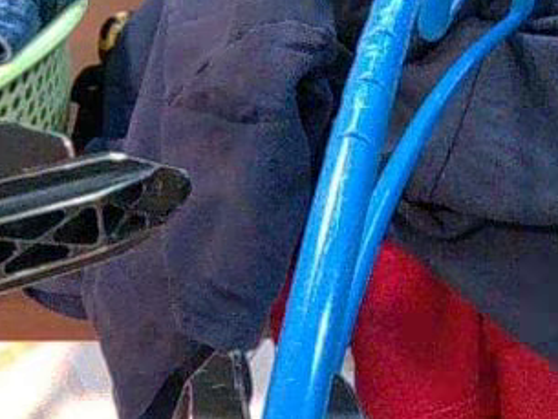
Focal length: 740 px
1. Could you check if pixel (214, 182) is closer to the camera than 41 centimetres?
yes
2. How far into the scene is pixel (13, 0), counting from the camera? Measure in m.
Around 0.369 metres.
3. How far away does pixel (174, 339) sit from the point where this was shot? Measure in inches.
Pixel (174, 339) sits about 13.1 inches away.
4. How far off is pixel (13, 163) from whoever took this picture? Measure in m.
0.221 metres or so.
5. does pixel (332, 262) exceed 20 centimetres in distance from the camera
no
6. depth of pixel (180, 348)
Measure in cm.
The camera is 33.3 centimetres from pixel (180, 348).
